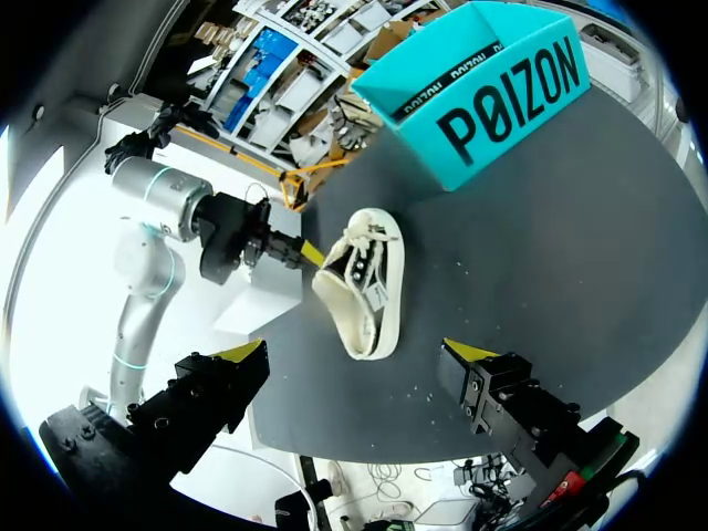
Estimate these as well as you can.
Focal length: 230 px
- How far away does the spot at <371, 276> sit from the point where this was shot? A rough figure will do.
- 338 mm
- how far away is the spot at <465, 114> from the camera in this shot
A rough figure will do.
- 230 mm
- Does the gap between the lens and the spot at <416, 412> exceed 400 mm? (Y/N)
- N
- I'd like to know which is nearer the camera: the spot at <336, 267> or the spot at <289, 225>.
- the spot at <336, 267>
